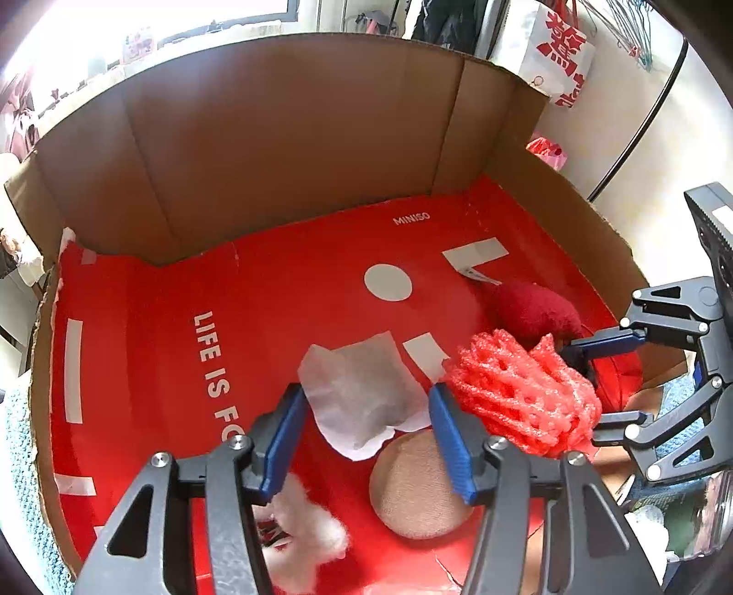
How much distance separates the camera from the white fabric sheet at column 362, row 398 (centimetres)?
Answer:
It's about 12.8 cm away.
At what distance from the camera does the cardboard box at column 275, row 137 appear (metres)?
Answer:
Roughly 0.135 m from the viewpoint.
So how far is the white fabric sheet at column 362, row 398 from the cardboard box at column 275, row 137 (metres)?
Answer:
They're about 0.153 m apart.
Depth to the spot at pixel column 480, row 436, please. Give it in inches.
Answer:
I'd say 3.3 in.
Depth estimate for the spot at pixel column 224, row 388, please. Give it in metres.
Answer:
Roughly 0.134 m from the viewpoint.
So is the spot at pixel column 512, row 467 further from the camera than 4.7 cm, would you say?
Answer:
yep
